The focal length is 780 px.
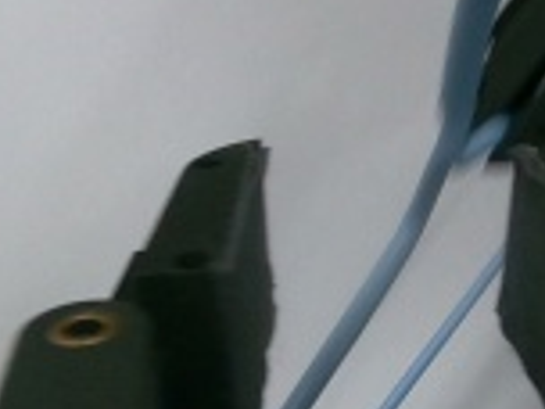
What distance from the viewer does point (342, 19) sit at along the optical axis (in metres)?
0.398

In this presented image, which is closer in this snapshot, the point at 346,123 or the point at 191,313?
the point at 191,313

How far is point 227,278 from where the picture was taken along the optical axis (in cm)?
8.4

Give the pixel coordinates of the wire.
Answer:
(374,299)

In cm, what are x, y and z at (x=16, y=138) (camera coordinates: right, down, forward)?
(-10.9, -2.7, 34.9)

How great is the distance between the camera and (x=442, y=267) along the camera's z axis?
0.305 meters

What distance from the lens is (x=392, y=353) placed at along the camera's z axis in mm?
281

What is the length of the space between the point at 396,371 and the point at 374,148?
0.355 feet

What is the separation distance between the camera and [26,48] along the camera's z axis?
38.5 centimetres

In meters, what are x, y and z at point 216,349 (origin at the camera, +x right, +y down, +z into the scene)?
(-0.006, 0.016, 0.085)

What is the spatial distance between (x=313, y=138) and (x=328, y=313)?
9.0 cm

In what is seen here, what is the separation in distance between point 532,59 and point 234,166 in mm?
75

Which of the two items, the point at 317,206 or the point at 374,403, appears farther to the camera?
the point at 317,206

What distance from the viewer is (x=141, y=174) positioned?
0.336 m

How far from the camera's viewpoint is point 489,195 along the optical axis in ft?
1.073

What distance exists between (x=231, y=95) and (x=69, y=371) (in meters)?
0.299

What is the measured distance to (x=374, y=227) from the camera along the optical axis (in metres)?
0.317

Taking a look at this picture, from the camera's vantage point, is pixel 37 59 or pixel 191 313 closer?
pixel 191 313
